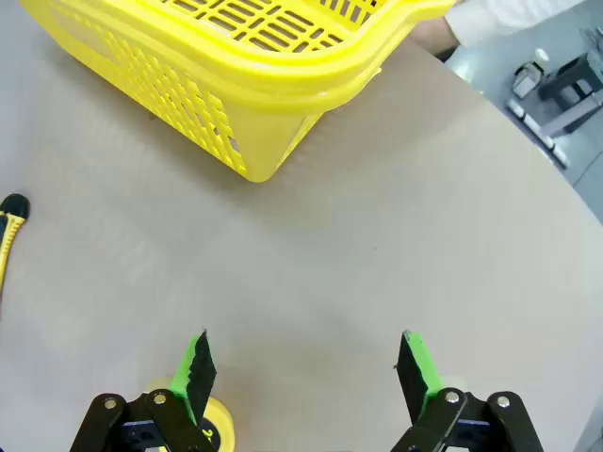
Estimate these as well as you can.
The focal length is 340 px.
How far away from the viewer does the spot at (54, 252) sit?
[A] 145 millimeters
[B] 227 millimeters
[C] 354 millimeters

[B]

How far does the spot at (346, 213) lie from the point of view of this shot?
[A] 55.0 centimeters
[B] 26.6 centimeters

[B]

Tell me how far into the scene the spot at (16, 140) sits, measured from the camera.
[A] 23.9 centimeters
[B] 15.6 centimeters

[A]

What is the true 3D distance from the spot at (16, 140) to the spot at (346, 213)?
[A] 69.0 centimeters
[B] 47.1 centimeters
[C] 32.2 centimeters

[C]

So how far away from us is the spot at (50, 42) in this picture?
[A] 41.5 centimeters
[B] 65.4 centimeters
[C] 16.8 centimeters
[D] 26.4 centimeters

[D]

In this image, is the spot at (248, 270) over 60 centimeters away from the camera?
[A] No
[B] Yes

[A]

